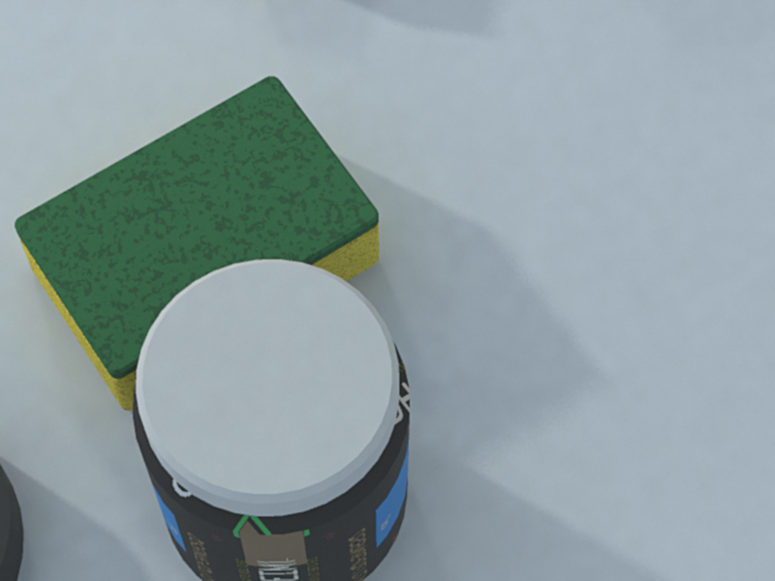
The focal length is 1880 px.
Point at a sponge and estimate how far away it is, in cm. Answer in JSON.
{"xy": [195, 222], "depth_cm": 61.4}
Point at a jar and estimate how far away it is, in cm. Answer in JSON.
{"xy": [274, 425], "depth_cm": 51.1}
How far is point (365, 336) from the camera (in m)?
0.522
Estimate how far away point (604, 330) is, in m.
0.636
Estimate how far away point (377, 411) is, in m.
0.512
